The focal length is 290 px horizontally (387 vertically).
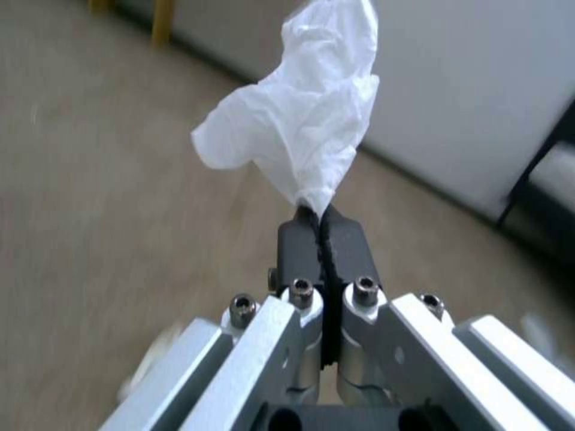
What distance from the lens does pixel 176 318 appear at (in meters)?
0.583

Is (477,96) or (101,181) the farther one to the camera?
(477,96)

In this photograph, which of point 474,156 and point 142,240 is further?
point 474,156

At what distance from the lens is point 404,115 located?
180.5cm

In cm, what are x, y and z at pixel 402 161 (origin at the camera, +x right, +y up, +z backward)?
(73.7, 26.1, -188.8)

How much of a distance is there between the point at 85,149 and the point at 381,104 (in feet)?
5.066

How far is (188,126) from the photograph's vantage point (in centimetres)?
125.7

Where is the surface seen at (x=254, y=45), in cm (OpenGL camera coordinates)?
(-21.1, 76.9, -174.8)

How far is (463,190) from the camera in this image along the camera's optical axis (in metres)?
1.924

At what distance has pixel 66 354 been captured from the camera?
17.85 inches

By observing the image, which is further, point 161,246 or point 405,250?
point 405,250

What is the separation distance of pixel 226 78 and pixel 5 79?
3.535 ft

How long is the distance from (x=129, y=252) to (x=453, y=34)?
185.3 centimetres

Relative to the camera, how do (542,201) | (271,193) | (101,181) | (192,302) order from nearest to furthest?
(192,302) → (101,181) → (271,193) → (542,201)

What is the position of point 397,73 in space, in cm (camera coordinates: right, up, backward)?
(65.0, 63.7, -173.7)

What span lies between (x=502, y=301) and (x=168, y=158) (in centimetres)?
144.6

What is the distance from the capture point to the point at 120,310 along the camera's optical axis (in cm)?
54.1

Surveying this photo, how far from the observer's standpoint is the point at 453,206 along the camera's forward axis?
1953mm

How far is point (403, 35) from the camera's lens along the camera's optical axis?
5.501 ft

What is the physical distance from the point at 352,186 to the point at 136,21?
148.5cm

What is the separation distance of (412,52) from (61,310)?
1.848 meters

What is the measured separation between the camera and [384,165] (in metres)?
1.901

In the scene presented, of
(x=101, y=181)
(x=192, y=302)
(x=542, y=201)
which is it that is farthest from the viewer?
(x=542, y=201)
